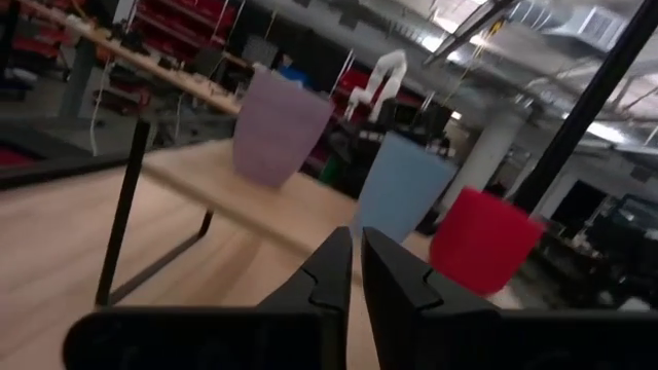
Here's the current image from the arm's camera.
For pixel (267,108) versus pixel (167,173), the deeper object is pixel (267,108).
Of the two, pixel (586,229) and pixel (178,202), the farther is pixel (586,229).
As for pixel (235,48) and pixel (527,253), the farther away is pixel (235,48).
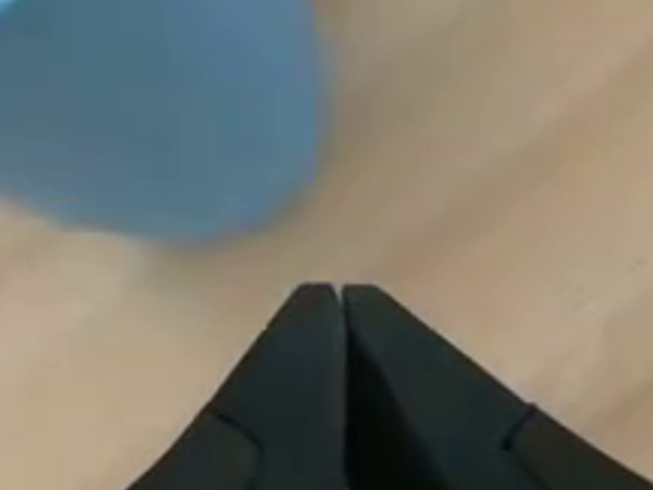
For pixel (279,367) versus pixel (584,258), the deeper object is pixel (584,258).
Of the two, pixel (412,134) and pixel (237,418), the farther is pixel (412,134).
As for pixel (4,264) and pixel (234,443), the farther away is pixel (4,264).
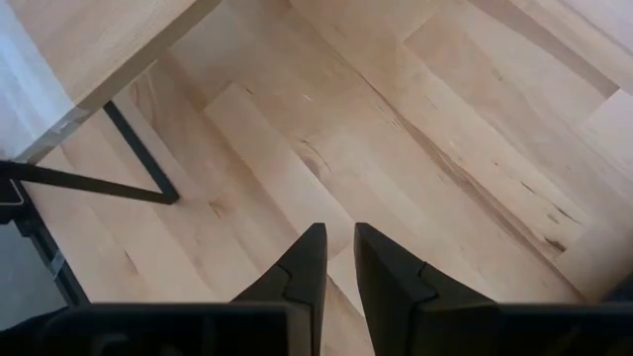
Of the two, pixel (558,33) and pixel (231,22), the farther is pixel (231,22).
